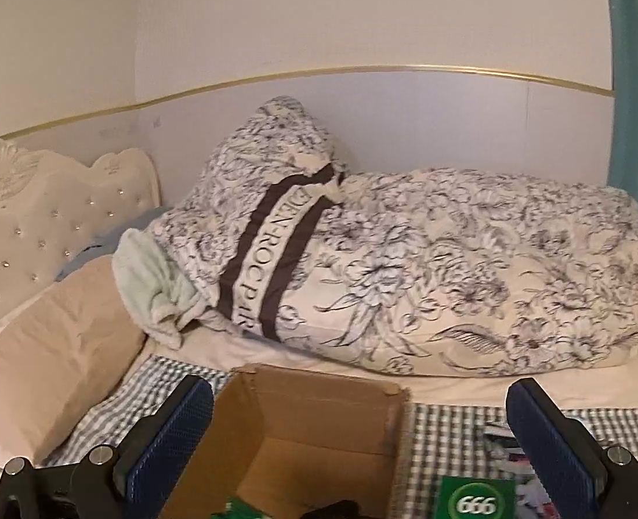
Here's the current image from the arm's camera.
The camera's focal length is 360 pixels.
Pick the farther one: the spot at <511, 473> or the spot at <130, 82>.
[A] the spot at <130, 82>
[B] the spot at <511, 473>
A

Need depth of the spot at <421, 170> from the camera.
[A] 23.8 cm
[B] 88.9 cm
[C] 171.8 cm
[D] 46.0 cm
B

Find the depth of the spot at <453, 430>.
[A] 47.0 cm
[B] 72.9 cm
A

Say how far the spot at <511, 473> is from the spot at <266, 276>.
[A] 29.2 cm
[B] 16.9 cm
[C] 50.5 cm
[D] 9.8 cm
C

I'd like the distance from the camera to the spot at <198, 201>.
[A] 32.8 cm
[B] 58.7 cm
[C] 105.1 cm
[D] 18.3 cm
C

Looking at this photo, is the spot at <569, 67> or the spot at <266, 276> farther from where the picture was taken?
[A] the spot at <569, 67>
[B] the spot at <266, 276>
A

